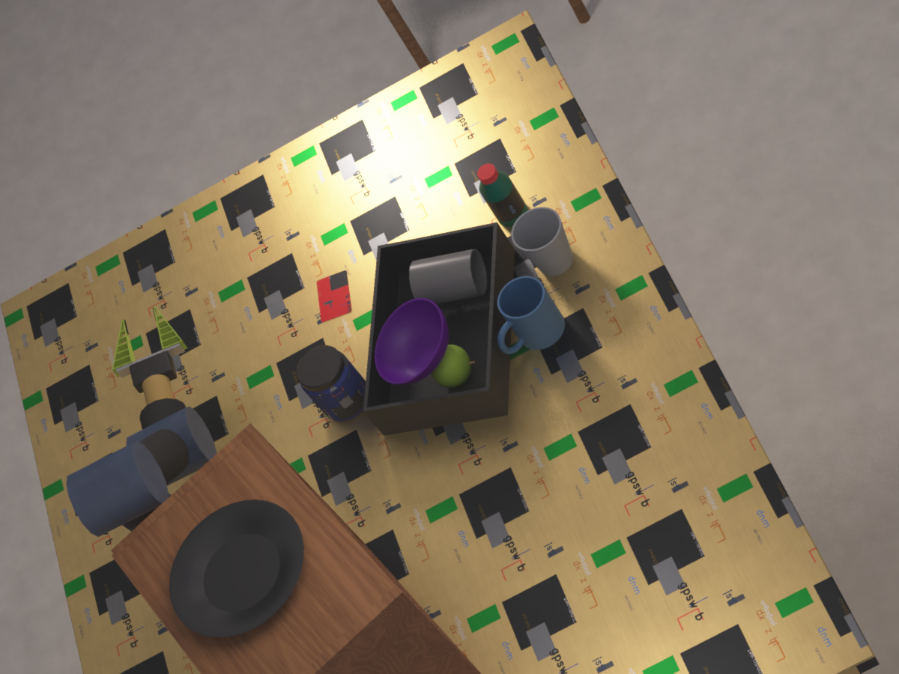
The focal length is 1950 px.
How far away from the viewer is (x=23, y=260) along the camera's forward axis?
4807 millimetres

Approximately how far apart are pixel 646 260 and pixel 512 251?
0.725 ft

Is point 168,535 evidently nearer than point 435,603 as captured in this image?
Yes

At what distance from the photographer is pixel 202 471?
257.2cm

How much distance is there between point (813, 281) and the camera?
3.876 m

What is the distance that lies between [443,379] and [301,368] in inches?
8.61

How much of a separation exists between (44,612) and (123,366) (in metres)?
1.317

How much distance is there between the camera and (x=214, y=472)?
2564 mm

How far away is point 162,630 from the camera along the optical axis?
9.539 feet

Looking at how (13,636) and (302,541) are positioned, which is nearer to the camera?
(302,541)

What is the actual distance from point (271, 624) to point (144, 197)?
8.245 feet

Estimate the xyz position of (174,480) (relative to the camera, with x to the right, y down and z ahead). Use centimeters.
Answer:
(-41.3, 21.6, 293.6)

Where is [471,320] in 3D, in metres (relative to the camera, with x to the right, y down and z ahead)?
(0.034, -0.026, 2.988)

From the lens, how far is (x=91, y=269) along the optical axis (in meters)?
3.376

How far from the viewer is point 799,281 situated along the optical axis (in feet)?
12.758

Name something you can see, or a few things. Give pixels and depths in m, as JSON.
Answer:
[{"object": "plate", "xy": [236, 568], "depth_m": 2.462}, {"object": "bowl", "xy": [411, 342], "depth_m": 2.936}]

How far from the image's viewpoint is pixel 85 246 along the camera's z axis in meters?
4.747

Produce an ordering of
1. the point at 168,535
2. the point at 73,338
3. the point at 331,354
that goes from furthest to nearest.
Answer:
the point at 73,338, the point at 331,354, the point at 168,535
